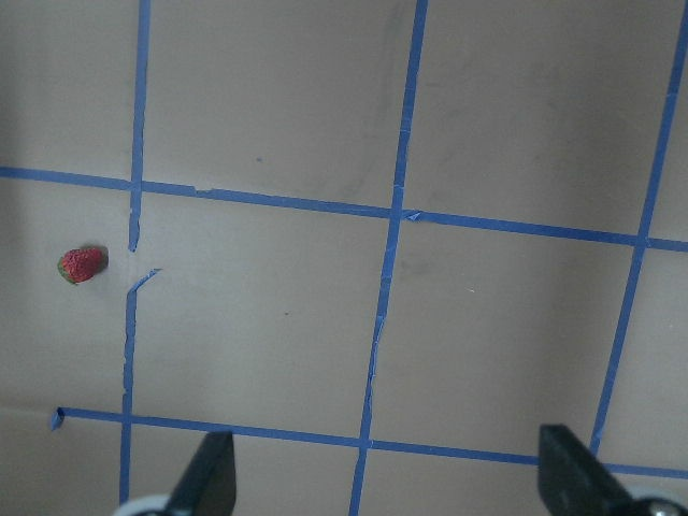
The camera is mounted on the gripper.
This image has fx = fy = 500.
Give me the range from the camera to the point at <98, 366>.
~499 mm
Quick one: depth of the point at <624, 359>?
~497 mm
Estimate the true distance between the point at <274, 439> and the point at <476, 469>.
~212 mm
Please tell me the depth of the point at <165, 428> as seen from the camera.
~511 mm
Quick one: depth of the point at <19, 395>?
~505 mm
